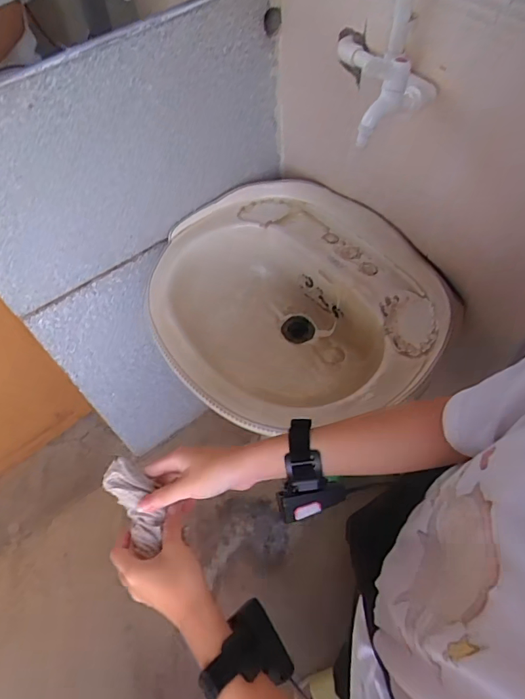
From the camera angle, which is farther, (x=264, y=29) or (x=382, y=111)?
(x=264, y=29)

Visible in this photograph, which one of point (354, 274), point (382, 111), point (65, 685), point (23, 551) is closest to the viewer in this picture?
point (382, 111)

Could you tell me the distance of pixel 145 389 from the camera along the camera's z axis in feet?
4.12

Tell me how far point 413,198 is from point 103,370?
2.499ft

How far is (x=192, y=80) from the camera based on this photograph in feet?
2.50

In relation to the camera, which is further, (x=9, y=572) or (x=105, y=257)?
(x=9, y=572)

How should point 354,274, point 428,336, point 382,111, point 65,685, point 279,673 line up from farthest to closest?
point 65,685 → point 354,274 → point 428,336 → point 382,111 → point 279,673

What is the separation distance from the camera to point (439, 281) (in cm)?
79.3

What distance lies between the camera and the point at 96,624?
3.990ft

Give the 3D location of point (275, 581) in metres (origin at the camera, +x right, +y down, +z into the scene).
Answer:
(0.035, 0.603, 1.206)

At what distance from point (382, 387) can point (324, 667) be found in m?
0.79

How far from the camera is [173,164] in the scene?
33.59 inches

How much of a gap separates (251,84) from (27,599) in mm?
1358

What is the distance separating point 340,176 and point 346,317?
301 millimetres

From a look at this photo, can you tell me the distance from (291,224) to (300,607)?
3.011 ft

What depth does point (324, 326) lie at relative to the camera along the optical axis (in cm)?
94.1

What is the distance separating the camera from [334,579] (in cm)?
121.5

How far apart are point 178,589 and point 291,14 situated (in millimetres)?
843

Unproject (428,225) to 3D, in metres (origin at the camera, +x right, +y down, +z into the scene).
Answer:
(0.279, -0.209, 0.781)

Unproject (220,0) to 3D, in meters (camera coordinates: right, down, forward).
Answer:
(-0.065, -0.536, 0.712)

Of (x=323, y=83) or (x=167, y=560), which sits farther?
(x=323, y=83)

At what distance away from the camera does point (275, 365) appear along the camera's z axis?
875 mm

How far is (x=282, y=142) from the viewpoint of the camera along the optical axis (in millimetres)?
963
